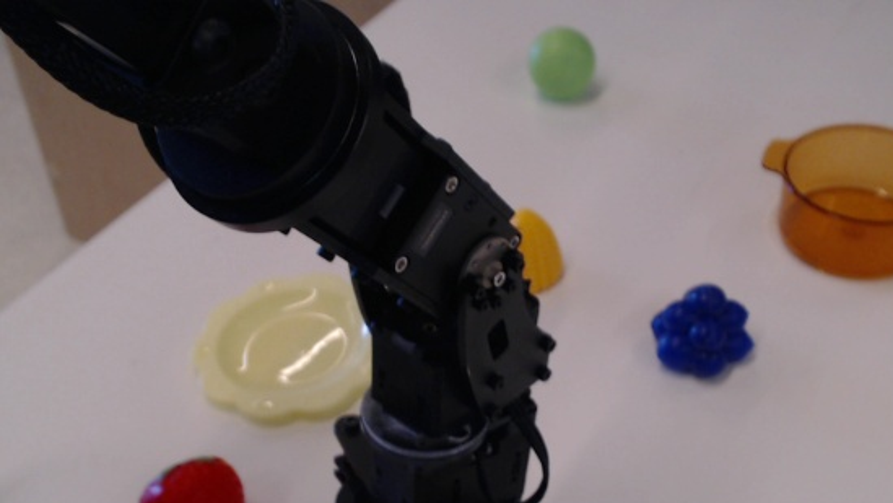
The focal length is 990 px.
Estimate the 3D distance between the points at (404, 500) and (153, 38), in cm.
18.6
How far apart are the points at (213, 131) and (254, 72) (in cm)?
1.3
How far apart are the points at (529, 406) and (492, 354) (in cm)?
5.0
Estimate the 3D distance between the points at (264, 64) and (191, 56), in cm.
1.6
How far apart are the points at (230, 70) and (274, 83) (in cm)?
1.1
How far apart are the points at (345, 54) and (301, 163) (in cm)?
2.6
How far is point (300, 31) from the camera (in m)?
0.177
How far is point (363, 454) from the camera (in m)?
0.353
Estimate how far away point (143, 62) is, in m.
0.158
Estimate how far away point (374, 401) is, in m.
0.305
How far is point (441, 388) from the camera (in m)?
0.282
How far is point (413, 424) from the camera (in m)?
0.298
